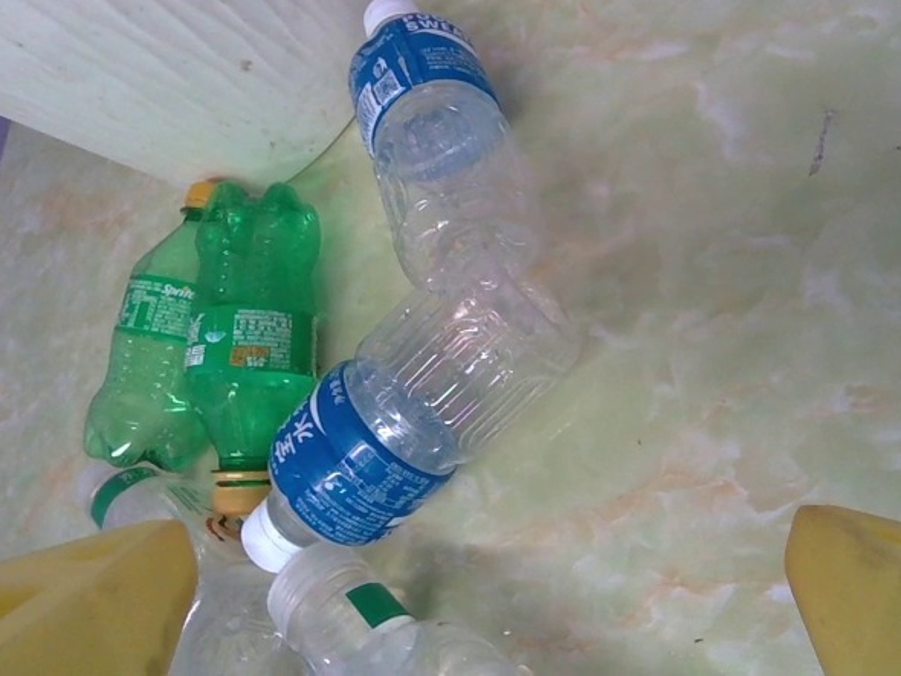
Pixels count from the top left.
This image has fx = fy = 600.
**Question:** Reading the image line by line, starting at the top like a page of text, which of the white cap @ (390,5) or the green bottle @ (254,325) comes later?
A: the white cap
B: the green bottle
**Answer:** B: the green bottle

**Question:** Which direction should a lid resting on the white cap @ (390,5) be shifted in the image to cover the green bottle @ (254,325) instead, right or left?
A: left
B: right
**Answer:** A: left

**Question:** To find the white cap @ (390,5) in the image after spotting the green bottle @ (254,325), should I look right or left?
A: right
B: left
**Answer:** A: right

